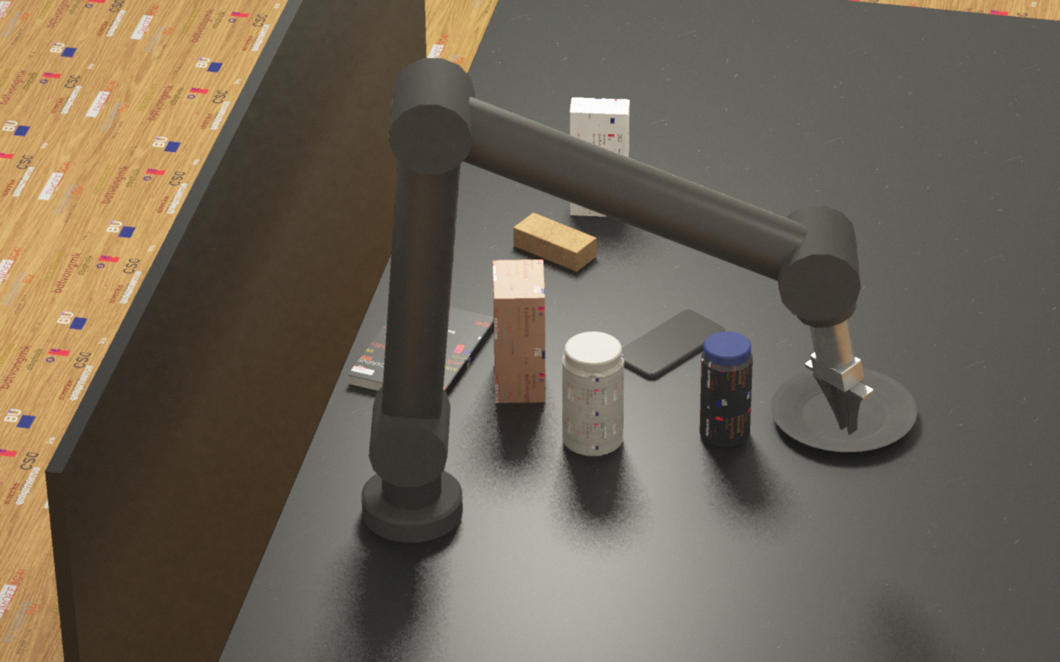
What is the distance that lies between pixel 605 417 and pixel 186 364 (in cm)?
53.8

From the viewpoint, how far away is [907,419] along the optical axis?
190.55 inches

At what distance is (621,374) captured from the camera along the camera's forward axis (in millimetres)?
4746

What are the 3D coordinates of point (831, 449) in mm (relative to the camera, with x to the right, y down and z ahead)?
(387, 153, 4784)

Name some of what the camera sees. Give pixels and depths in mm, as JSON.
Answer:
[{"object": "jar", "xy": [593, 394], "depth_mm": 4736}]

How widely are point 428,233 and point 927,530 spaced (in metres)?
0.763

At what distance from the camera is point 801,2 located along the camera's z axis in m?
5.753

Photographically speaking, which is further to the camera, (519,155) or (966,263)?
(966,263)

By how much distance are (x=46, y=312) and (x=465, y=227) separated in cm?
130.3

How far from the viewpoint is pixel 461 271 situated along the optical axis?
5.151 m

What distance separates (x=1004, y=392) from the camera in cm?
490.9

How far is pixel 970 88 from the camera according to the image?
18.173ft

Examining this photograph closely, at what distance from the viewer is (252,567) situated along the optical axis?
5205mm

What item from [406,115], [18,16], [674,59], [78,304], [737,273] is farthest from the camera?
[18,16]

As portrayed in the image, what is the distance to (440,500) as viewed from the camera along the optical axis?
466.9cm

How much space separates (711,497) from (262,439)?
2.488 feet

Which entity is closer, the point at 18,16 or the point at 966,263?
the point at 966,263

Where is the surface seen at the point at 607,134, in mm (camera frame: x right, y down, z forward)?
(108, -274, 5182)
